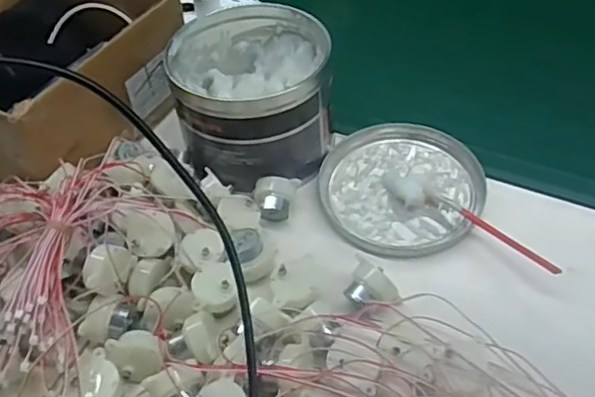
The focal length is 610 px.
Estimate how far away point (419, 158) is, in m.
0.494
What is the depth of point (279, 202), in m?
0.466
